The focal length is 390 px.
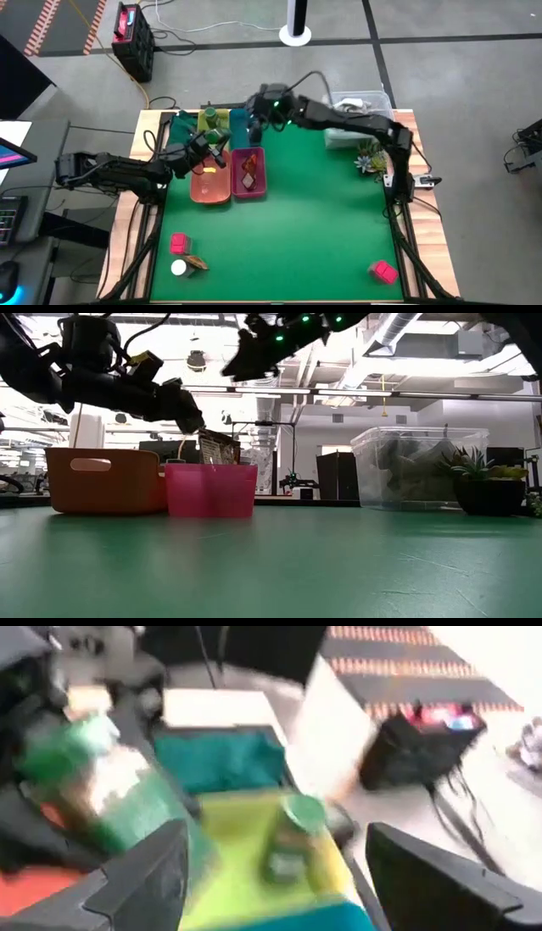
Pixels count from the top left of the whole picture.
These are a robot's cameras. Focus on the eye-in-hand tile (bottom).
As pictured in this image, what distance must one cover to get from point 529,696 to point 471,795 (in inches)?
70.46

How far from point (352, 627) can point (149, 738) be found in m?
3.64

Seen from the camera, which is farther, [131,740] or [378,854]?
[131,740]

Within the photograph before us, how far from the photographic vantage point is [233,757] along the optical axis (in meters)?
0.43

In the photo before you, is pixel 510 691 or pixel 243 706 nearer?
pixel 243 706

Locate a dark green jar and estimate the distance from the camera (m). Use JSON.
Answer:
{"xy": [97, 785], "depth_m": 0.166}

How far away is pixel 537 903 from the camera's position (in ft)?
0.21

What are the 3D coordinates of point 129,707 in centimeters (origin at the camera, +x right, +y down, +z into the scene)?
(-8.1, -4.1, 21.5)

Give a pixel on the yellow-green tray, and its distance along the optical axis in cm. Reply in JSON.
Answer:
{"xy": [240, 863], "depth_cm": 41.8}

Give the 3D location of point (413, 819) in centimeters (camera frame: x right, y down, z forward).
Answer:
(67.1, 19.6, 186.9)

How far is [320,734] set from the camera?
2.18 m

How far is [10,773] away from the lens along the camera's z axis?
18.0 centimetres

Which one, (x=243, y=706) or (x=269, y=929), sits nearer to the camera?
(x=269, y=929)

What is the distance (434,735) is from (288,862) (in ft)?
5.13

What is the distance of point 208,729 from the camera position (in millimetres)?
550

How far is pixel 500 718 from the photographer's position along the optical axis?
9.458 ft

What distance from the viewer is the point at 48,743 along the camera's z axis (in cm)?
16.3

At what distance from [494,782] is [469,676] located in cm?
139.0

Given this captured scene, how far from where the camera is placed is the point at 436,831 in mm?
1846
